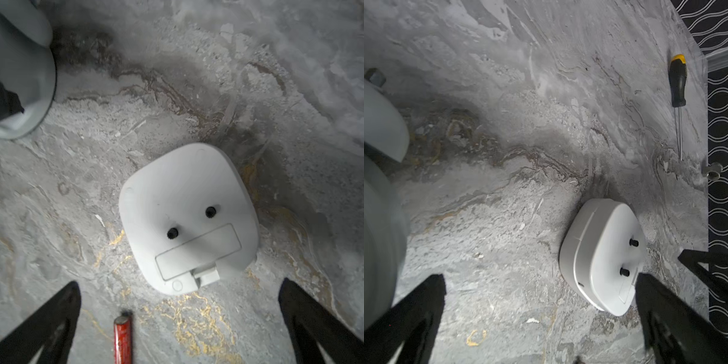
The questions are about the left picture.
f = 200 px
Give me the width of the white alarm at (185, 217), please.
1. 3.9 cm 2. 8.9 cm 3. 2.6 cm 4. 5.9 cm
2
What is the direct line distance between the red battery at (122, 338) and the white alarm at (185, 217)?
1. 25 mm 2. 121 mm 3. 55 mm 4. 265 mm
2
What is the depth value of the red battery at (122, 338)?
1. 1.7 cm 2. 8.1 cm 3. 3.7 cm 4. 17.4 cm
4
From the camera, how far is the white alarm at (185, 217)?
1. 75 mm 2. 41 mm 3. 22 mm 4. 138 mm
4
